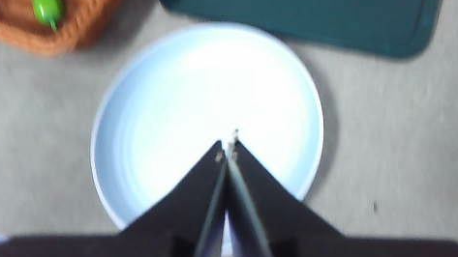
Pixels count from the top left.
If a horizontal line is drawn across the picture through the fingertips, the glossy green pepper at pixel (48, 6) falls above it.
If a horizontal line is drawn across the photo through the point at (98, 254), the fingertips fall above it.
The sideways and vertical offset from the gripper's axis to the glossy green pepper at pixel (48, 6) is 7.1in left and 1.2in down.
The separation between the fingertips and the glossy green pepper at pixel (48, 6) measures 14.9in.
